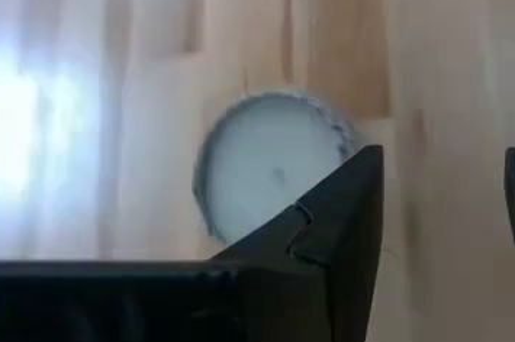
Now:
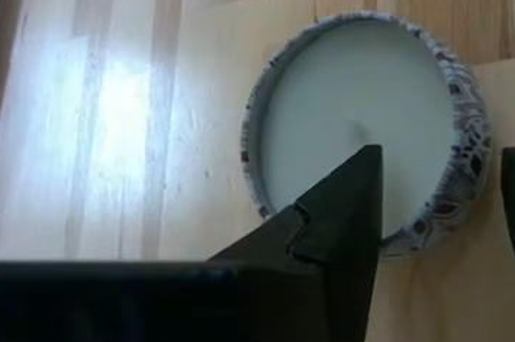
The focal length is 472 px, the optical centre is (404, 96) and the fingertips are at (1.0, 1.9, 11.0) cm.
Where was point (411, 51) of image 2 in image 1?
[316, 124]
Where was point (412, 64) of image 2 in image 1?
[316, 134]
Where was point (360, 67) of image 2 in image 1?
[281, 133]
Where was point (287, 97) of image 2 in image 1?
[226, 151]
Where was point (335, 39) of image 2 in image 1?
[263, 110]
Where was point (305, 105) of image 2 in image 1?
[242, 159]
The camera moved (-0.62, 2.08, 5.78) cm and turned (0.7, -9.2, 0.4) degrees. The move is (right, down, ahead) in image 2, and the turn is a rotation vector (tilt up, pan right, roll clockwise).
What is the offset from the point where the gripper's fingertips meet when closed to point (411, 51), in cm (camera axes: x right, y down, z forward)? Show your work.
In image 1: (316, 124)
Lens distortion: small
Without the rotation = (316, 124) rotated by (-0.7, 9.2, -0.4) degrees = (393, 130)
Shift in y = 130 - 51 = 79 px
Pixels from centre = 130 - 96 = 34 px
Depth = (focal length · move down - pixels from centre · move ahead) / shift = (472 · 2.08 - 34 · 5.78) / 79 = (981.76 - 196.52) / 79 = 785.24 / 79 = 9.9 cm
Right of the camera = (x - centre x) · depth / focal length = (411 - 404) · 9.9 / 472 = 0.1 cm
Down from the camera = (y - centre y) · depth / focal length = (51 - 96) · 9.9 / 472 = -0.9 cm
From the fingertips = (right, down, depth) - fingertips = (0.1, -0.9, 9.9) - (1.0, 1.9, 11.0) = (-0.9, -2.8, -1.1) cm
Is that point where the fingertips would close? no
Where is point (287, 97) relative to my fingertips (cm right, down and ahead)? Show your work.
In image 1: (226, 151)
Lens distortion: small
Without the rotation = (226, 151) rotated by (-0.7, 9.2, -0.4) degrees = (308, 155)
Shift in y = 155 - 97 = 58 px
Pixels from centre = 155 - 96 = 59 px
Depth = (focal length · move down - pixels from centre · move ahead) / shift = (472 · 2.08 - 59 · 5.78) / 58 = (981.76 - 341.02) / 58 = 640.74 / 58 = 11.0 cm
Right of the camera = (x - centre x) · depth / focal length = (287 - 404) · 11.0 / 472 = -2.7 cm
Down from the camera = (y - centre y) · depth / focal length = (97 - 96) · 11.0 / 472 = 0.0 cm
From the fingertips = (right, down, depth) - fingertips = (-2.7, 0.0, 11.0) - (1.0, 1.9, 11.0) = (-3.7, -1.9, 0.0) cm
Is that point where the fingertips would close? maybe
